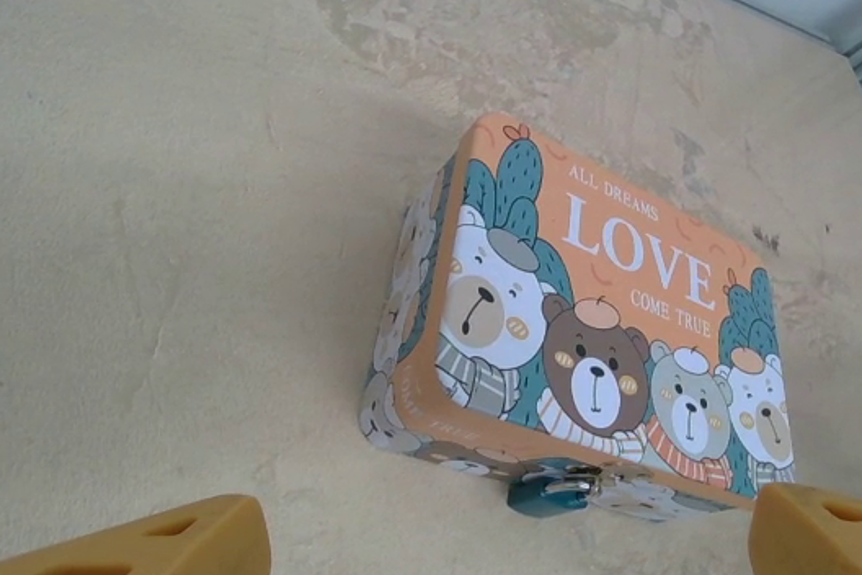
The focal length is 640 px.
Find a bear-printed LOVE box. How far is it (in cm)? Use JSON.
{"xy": [572, 322], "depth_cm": 23.7}
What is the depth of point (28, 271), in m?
0.214
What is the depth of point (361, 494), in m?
0.244
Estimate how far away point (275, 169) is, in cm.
28.1
